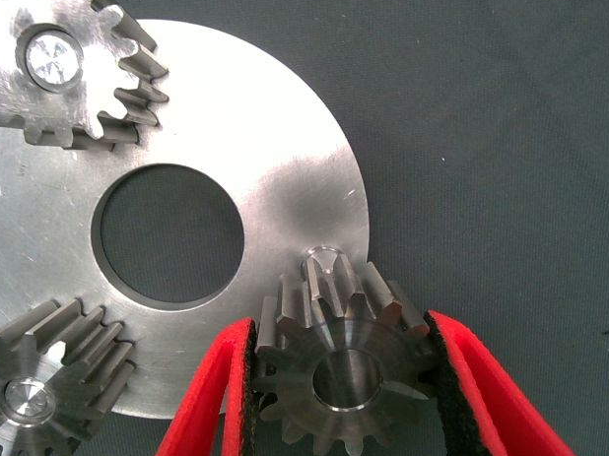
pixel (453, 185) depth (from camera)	14.3cm
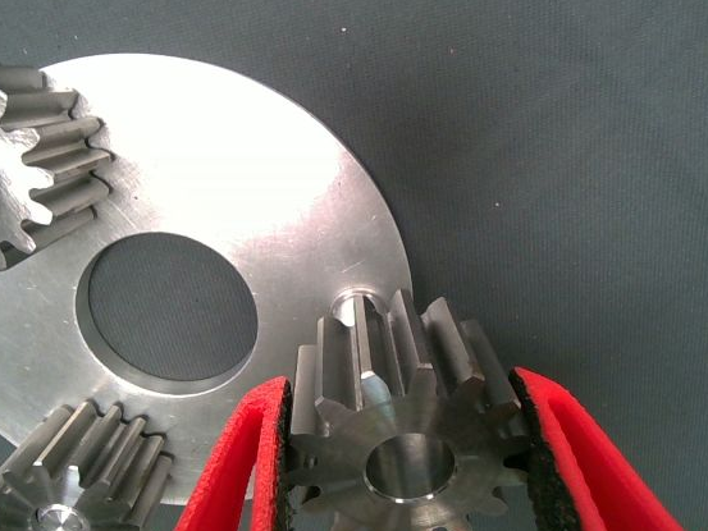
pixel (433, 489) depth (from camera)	8.8cm
